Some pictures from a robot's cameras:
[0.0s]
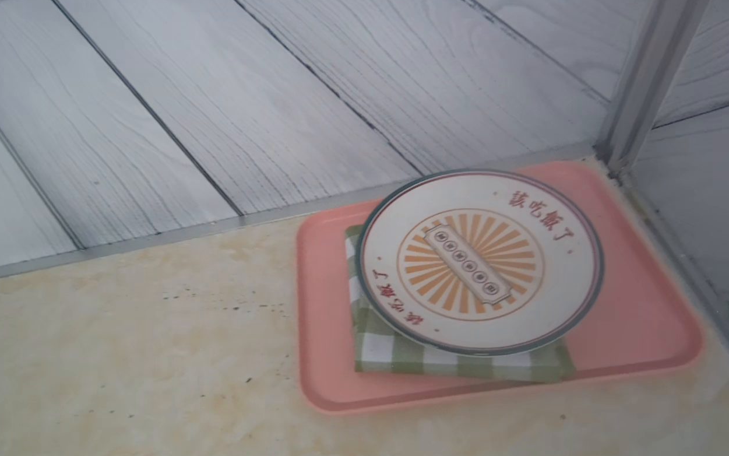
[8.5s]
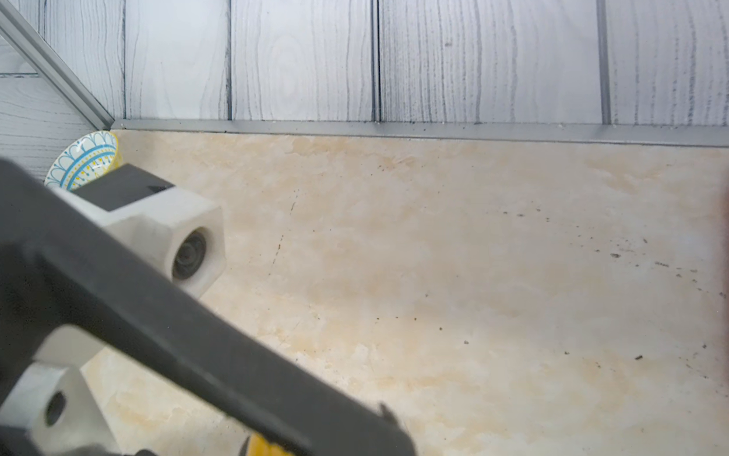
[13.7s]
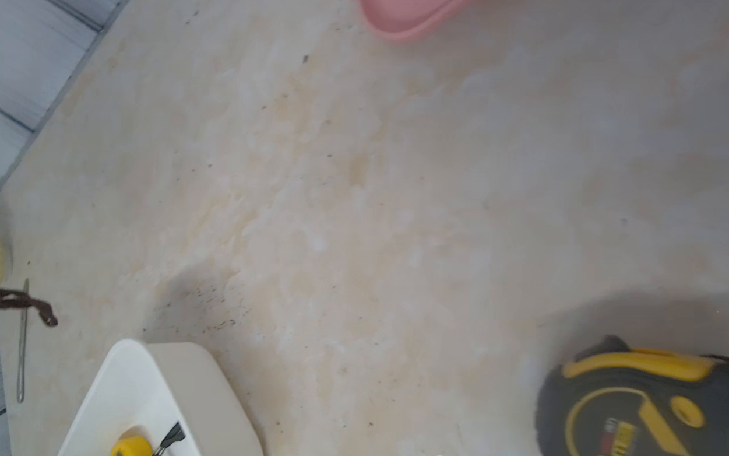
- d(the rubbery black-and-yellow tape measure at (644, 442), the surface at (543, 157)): 11.9 cm
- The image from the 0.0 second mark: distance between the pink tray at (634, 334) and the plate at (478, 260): 12.3 cm
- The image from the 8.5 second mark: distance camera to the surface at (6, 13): 50.8 cm
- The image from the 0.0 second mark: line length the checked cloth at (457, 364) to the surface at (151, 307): 32.3 cm
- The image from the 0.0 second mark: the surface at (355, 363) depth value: 31.7 cm
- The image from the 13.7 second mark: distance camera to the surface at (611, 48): 19.8 cm
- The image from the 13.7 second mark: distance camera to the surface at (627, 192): 18.9 cm
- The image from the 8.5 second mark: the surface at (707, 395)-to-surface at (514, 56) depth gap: 12.9 cm
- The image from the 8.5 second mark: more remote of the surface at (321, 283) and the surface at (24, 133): The surface at (24, 133)
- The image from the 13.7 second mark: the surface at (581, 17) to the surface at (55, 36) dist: 53.6 cm
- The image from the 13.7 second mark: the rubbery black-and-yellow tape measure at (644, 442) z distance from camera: 14.9 cm
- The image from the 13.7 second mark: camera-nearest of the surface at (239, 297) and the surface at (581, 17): The surface at (581, 17)
